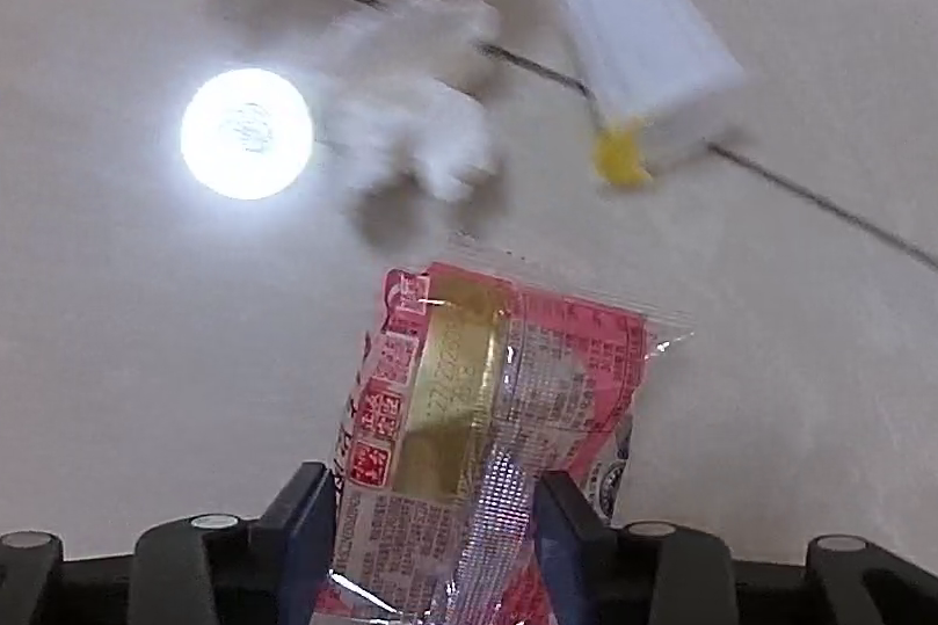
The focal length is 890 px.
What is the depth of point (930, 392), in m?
0.200
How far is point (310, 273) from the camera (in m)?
0.207
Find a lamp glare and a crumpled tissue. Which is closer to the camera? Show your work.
Lamp glare: pixel (248, 133), depth ≈ 20.6 cm
Crumpled tissue: pixel (417, 108), depth ≈ 17.2 cm
Comparison: 17.2 < 20.6
Answer: crumpled tissue
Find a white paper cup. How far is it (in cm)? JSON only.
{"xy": [649, 51], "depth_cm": 18.1}
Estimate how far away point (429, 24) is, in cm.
16.4
